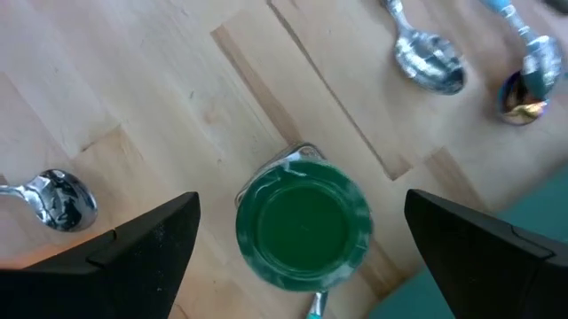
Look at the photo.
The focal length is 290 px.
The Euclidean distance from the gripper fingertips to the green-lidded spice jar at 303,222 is 0.017 meters.
